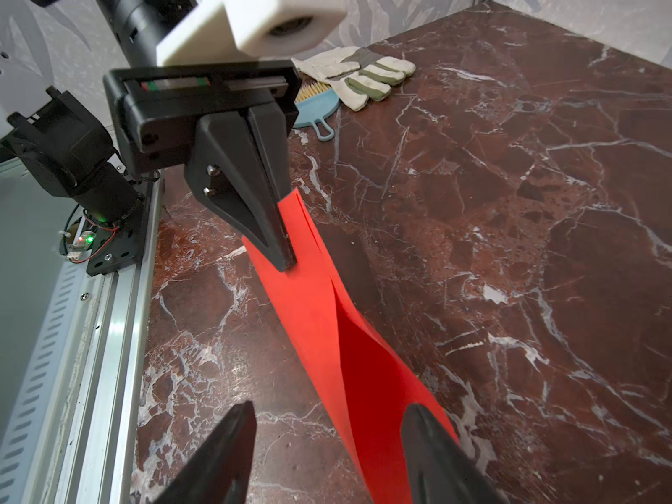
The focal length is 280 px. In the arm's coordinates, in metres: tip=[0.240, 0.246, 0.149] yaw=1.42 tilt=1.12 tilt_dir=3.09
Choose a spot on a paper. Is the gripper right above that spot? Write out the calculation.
Paper: pixel (348, 385)
Going straight down, the gripper lands at: (349, 437)
Offset right in the image ≈ 0.002 m
Offset up in the image ≈ 0.019 m
Image right, in the arm's axes = (cos(yaw), sin(yaw)) = (cos(1.42), sin(1.42)) = (0.150, 0.989)
Image up, in the arm's axes = (-sin(yaw), cos(yaw)) = (-0.989, 0.150)
Move = offset right * image right + offset up * image up = 0.002 * (0.150, 0.989) + 0.019 * (-0.989, 0.150) = (-0.018, 0.005) m
Target = tip + move = (0.240, 0.246) + (-0.018, 0.005) = (0.222, 0.251) m
Distance to move = sqrt((-0.018)^2 + 0.005^2) = 0.019 m
Lined up (within 0.02 m)? 0.019 < 0.02, so yes
